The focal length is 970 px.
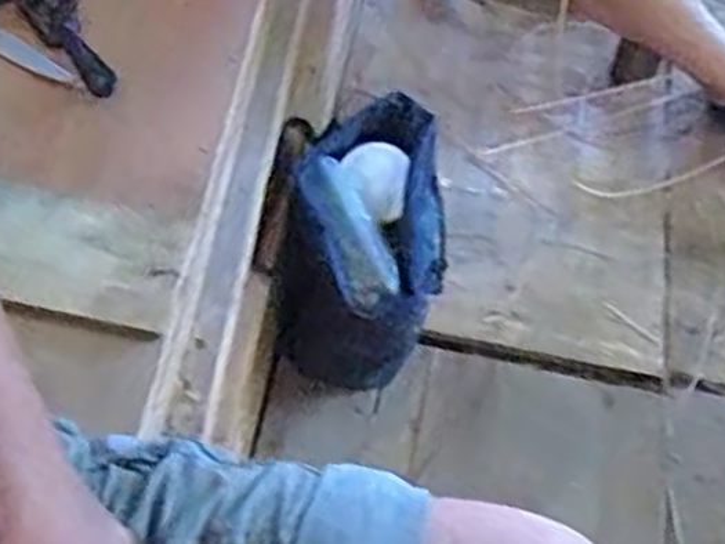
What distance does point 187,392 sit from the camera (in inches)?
27.68

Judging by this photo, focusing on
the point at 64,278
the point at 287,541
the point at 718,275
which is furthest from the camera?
the point at 718,275

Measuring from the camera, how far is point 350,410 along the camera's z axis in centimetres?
96.9

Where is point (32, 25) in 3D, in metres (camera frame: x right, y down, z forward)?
(-0.273, -0.204, 0.791)

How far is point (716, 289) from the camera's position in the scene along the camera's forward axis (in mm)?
1080

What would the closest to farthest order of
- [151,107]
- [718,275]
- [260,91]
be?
[151,107] → [260,91] → [718,275]

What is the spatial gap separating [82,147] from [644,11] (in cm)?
58.9

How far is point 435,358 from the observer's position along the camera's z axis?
3.275ft

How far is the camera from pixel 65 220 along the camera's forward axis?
695 millimetres

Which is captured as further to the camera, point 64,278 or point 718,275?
point 718,275

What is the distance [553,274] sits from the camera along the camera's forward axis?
3.486ft

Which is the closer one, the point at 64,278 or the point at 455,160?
the point at 64,278

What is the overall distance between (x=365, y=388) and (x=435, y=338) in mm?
92

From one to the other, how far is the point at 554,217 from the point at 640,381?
20.9 cm

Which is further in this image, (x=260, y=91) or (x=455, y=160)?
(x=455, y=160)

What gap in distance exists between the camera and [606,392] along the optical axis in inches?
39.26

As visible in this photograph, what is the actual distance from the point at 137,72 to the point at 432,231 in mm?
306

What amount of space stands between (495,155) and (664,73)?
259 mm

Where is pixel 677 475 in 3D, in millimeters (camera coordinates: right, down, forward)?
(307, 199, 963)

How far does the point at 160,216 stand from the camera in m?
0.703

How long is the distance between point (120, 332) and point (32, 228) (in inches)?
4.25

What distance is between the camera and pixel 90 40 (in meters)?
0.788

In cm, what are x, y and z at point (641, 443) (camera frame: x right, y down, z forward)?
(27.7, 17.1, 97.8)
